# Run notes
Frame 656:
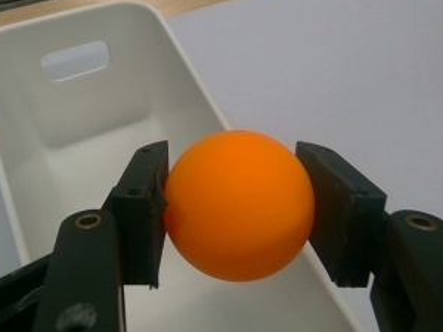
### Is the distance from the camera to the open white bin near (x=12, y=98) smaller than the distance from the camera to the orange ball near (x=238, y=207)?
no

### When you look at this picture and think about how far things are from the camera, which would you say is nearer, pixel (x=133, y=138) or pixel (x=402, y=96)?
pixel (x=133, y=138)

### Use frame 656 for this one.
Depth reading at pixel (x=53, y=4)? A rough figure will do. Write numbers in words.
three hundred thirty-two millimetres

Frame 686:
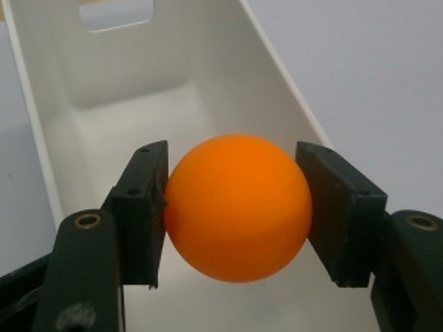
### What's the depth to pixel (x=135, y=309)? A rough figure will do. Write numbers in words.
one hundred seventy-two millimetres

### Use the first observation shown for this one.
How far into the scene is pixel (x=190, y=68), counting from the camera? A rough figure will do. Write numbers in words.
one hundred fifty-six millimetres

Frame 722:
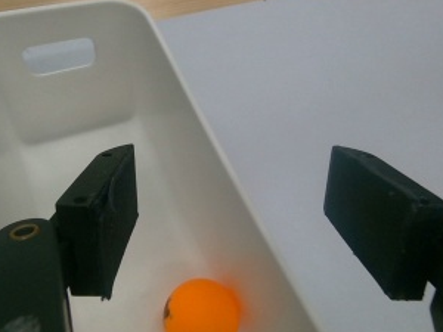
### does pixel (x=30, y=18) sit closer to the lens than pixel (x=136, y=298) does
yes

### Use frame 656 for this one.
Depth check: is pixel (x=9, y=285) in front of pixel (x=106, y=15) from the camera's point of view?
yes

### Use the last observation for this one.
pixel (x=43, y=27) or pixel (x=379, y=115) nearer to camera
pixel (x=43, y=27)

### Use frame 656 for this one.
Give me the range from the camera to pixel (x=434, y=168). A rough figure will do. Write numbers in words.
two hundred sixty-nine millimetres

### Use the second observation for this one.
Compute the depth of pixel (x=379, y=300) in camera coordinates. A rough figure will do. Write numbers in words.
seventy-five millimetres

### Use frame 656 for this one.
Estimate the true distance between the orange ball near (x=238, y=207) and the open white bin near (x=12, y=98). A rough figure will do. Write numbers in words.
one hundred sixty-nine millimetres

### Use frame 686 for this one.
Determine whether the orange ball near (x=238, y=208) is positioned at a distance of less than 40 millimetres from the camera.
no

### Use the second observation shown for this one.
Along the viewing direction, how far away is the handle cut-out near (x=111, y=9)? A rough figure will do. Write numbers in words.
two hundred sixty-four millimetres

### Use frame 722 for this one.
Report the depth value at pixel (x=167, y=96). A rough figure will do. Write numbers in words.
one hundred seventy-five millimetres

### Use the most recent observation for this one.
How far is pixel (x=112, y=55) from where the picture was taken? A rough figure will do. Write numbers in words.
one hundred ninety-eight millimetres

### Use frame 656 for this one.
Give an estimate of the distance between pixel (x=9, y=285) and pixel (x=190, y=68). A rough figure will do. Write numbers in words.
one hundred twenty-two millimetres

